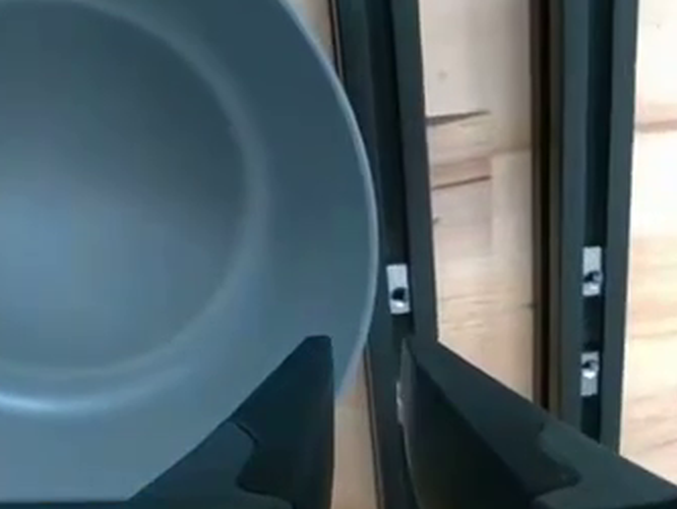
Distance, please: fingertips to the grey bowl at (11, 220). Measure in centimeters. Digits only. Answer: 11.8
